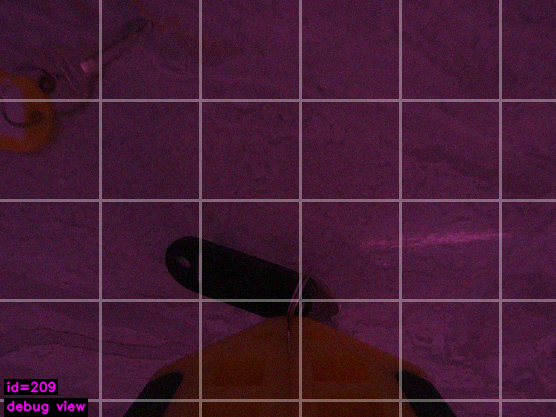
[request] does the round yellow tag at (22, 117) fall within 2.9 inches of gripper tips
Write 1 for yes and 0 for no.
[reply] 0
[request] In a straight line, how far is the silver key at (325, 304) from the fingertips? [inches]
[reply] Estimated at 1.0 inches.
